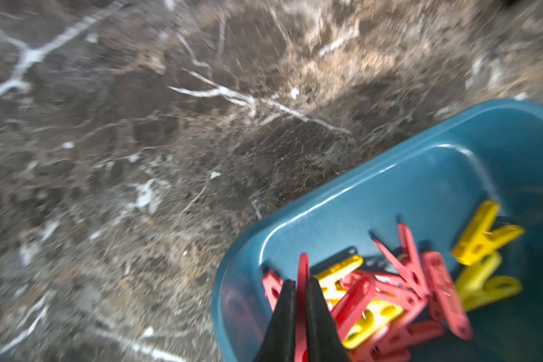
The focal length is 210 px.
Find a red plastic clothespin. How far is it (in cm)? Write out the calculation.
Pixel: (419, 332)
Edges: (376, 346), (440, 323)
Span in the image = √((440 − 376)² + (346 − 323)²) = 68 px
Real span ≈ 5.7 cm
Distance = focal length × real span ÷ span in the image = 210 × 5.7 ÷ 68 = 17.6 cm
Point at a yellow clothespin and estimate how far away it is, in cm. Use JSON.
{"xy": [480, 291], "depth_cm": 17.5}
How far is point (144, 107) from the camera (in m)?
0.195
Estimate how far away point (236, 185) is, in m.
0.193
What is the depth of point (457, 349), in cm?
16.5
